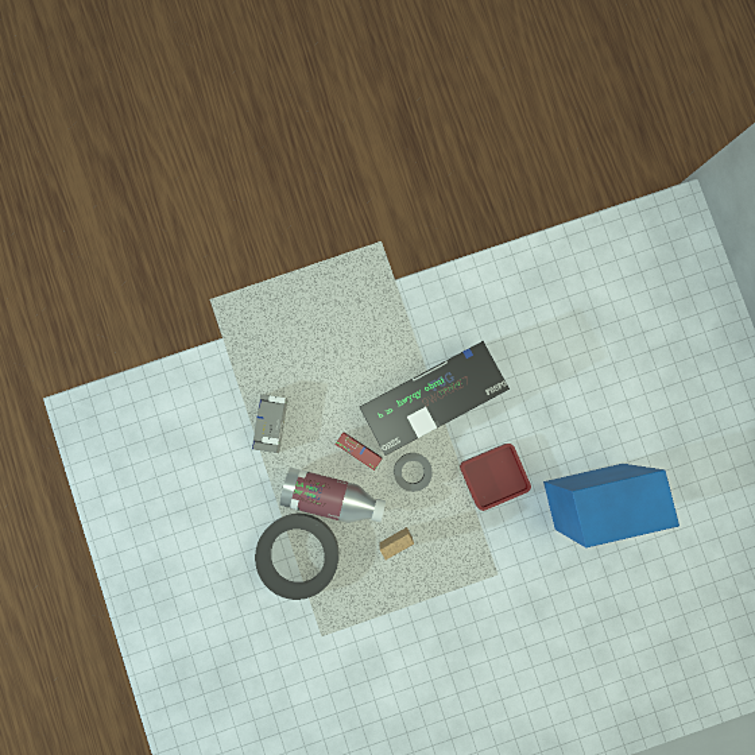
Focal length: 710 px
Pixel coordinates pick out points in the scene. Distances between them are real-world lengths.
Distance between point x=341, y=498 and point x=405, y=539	10.0 cm
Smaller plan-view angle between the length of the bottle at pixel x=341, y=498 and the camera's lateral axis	14°
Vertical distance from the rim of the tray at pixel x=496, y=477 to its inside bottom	1.4 cm
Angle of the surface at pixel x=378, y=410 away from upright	90°
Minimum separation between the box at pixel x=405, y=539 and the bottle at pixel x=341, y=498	2.6 cm
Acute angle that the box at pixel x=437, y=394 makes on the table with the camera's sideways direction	28°
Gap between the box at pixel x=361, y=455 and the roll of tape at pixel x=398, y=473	2.1 cm
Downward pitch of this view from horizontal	86°
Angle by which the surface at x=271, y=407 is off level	0°
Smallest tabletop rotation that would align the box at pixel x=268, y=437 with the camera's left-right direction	81°
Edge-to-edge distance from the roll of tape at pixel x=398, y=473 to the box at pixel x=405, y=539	5.1 cm
